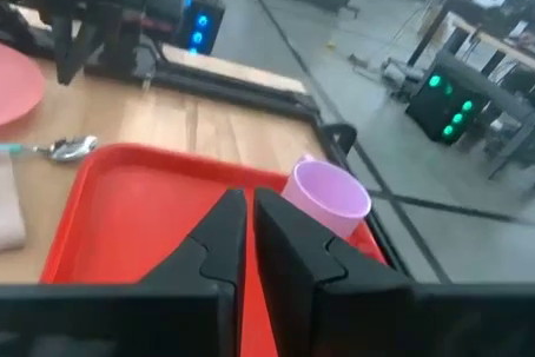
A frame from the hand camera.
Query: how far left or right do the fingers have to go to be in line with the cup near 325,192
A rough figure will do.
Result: Approximately 11 centimetres right.
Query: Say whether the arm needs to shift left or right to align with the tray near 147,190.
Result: Left!
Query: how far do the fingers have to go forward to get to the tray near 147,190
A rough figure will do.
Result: Roughly 30 centimetres.
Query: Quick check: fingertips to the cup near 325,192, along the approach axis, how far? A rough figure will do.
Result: About 30 centimetres along the axis.
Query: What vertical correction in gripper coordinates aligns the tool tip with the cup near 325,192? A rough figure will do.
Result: Go 15 centimetres down.
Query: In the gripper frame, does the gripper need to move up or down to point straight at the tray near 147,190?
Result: You'd move down.
